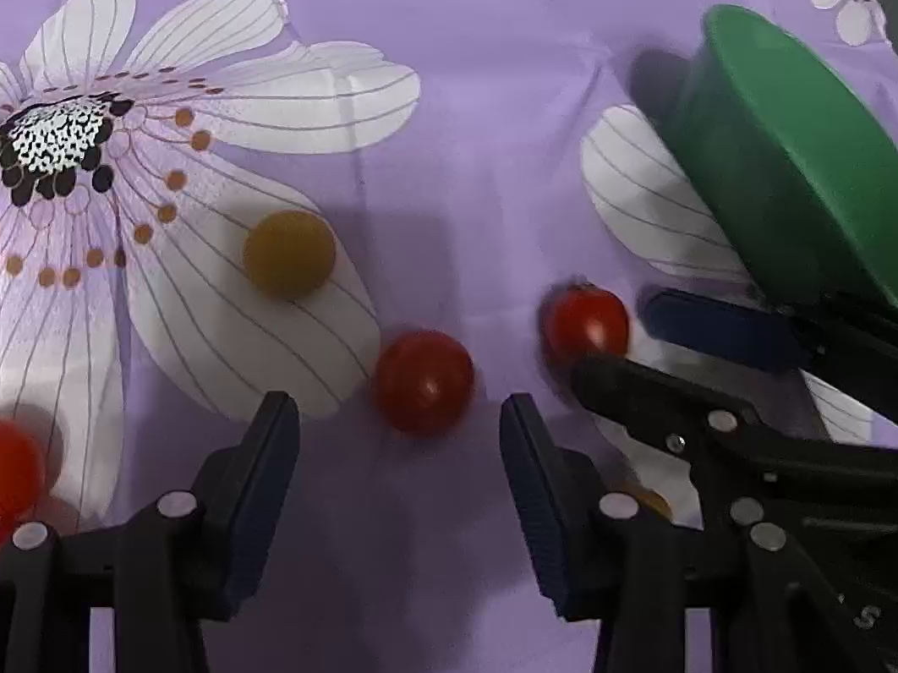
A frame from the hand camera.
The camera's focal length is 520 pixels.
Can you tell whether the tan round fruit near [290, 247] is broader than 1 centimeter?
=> Yep
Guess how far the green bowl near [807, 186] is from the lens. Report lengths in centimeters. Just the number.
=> 13.3
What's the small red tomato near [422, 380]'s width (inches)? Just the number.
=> 1.0
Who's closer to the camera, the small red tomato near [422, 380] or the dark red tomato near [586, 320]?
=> small red tomato
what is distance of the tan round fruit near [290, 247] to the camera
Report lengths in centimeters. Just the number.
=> 13.9
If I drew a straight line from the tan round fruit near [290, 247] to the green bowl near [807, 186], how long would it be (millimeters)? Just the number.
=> 166
